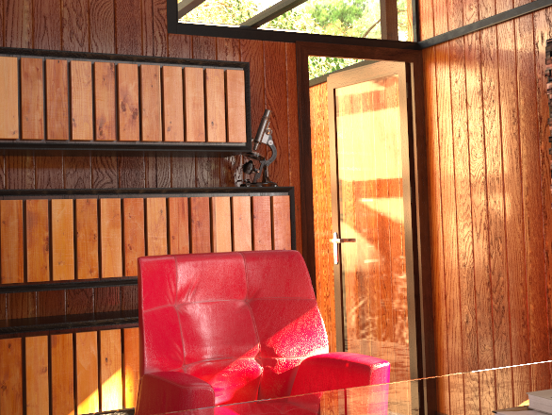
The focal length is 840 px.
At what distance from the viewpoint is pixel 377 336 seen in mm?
4632

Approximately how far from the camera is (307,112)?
406cm

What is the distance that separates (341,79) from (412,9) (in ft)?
2.08

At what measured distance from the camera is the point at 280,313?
2.67m

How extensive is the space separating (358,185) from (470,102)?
94 cm

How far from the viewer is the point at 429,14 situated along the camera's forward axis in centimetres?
431

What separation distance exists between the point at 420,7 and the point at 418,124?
627 millimetres

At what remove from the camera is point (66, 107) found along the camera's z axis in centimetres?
324

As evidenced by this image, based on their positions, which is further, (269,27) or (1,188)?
(269,27)

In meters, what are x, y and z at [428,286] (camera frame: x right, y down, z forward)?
(0.79, 0.41, 4.33)

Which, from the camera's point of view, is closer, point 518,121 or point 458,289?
point 518,121

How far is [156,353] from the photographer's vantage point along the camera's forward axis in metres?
2.40

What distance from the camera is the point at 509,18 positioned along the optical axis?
3.74m

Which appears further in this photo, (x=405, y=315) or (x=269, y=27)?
(x=405, y=315)

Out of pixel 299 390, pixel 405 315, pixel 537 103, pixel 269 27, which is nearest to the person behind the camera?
pixel 299 390

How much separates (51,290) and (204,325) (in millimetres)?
1105

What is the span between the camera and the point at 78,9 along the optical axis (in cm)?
359

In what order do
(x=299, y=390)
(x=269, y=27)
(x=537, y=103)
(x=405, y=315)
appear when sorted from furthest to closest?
(x=405, y=315), (x=269, y=27), (x=537, y=103), (x=299, y=390)

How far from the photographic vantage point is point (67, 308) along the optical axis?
3534 millimetres

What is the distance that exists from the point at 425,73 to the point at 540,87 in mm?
848

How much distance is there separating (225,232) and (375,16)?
4.98 feet

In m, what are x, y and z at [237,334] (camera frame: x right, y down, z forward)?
(-0.12, 0.40, 2.68)

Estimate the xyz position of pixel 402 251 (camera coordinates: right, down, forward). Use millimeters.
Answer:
(676, 233, 4459)
